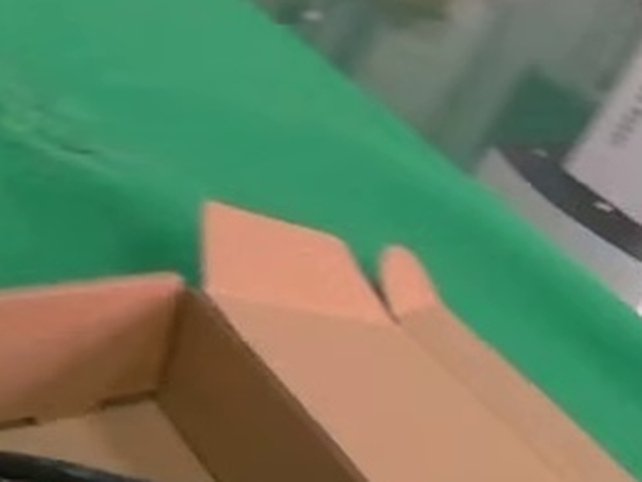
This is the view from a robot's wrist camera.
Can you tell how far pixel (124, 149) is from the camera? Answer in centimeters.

54.8 cm

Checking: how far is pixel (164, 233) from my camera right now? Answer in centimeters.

49.3 cm

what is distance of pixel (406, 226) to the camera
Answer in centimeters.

63.5 cm

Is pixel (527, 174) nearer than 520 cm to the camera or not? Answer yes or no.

yes

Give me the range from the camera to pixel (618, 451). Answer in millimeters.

525 mm

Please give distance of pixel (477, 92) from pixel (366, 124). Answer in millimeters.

3074 mm

